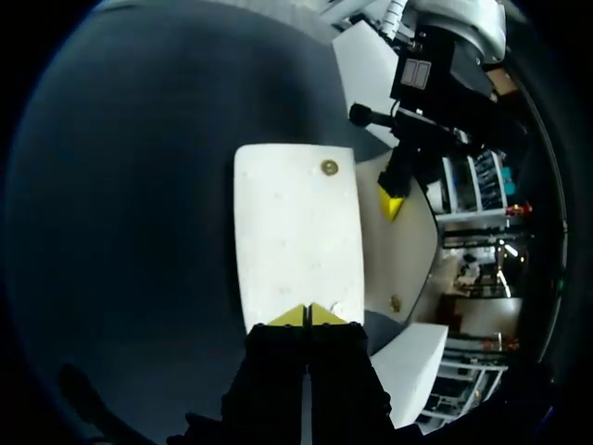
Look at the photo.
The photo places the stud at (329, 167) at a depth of 8.3 inches.
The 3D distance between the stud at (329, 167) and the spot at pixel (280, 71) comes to 9.9 inches.
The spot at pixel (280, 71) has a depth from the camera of 11.1 inches.
